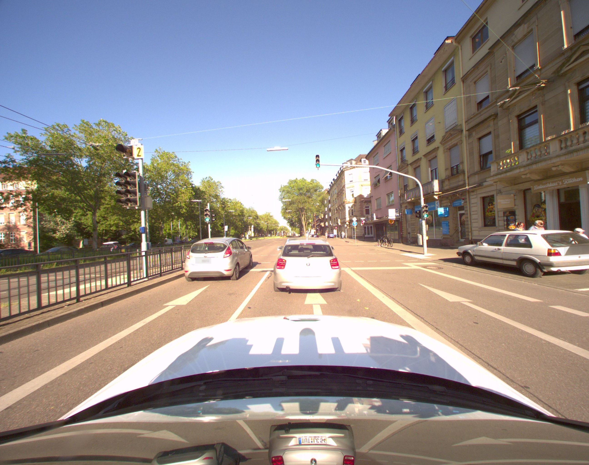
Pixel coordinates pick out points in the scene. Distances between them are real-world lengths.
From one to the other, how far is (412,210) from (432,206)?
10.1 feet

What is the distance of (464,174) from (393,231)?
474 inches

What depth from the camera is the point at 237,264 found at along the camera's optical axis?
7597mm

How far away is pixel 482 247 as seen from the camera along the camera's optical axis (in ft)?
28.3

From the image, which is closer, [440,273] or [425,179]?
[440,273]

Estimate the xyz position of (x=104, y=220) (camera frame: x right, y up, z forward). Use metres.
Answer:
(-40.70, 2.16, 46.19)

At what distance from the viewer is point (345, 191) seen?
166ft

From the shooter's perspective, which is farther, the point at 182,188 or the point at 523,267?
the point at 182,188

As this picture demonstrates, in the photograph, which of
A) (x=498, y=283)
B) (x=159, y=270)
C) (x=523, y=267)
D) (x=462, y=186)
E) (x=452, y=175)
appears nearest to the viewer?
(x=498, y=283)

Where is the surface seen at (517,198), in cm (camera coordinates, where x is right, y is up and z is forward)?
(1126, 167, 1134)

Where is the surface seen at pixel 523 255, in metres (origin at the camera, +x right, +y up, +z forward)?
(7.20, -0.79, 7.06)

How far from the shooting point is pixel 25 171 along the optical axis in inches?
918

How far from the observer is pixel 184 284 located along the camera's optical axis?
690cm

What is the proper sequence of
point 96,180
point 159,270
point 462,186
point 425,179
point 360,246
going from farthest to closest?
point 96,180
point 360,246
point 425,179
point 462,186
point 159,270

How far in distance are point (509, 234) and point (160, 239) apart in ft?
136

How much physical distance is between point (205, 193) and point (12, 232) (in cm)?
4437

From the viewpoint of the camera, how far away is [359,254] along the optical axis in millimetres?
14909

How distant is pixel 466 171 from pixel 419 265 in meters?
9.23

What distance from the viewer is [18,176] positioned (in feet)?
76.1

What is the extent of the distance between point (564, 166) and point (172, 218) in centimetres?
5400

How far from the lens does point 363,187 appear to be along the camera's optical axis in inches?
1874

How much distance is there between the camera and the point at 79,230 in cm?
4716

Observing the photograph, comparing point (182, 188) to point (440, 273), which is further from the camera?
point (182, 188)
